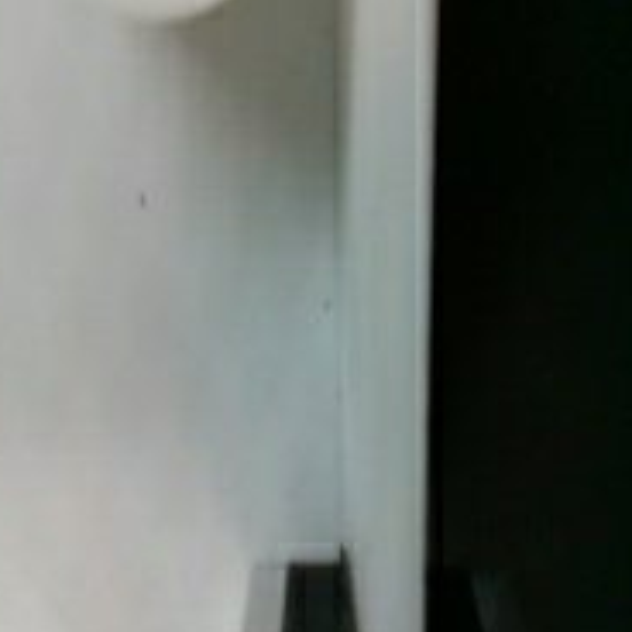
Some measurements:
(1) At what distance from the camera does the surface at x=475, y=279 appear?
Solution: 8.9 cm
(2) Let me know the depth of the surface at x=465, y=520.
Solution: 9.6 cm
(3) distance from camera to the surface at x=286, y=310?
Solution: 10.0 cm
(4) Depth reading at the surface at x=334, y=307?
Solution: 10.1 cm
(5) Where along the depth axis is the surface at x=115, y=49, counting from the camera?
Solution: 9.2 cm
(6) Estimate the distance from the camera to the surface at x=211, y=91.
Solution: 9.4 cm
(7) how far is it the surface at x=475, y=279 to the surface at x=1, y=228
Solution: 8.0 cm
